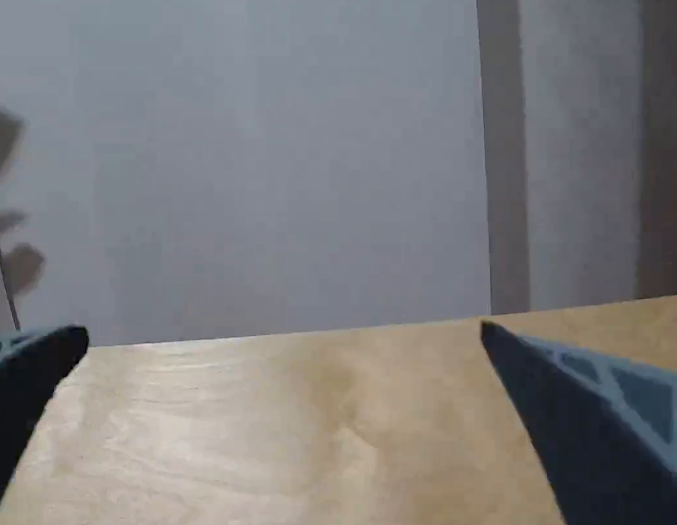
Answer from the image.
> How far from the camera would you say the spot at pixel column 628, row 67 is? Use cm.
Approx. 158.2 centimetres.
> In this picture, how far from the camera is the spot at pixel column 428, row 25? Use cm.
Approx. 133.9 centimetres.
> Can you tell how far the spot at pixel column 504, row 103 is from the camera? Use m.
Approx. 1.602 metres.
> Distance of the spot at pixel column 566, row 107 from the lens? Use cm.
Approx. 161.3 centimetres.
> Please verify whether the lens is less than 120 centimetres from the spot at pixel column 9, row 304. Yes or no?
No.
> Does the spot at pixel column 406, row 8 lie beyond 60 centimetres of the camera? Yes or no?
Yes.
